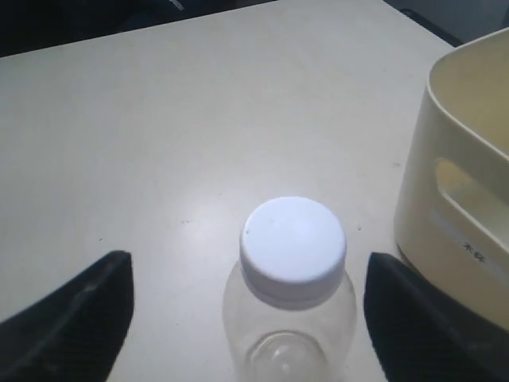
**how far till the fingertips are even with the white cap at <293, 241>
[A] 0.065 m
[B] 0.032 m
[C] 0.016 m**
[C]

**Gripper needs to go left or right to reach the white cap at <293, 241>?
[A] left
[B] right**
[B]

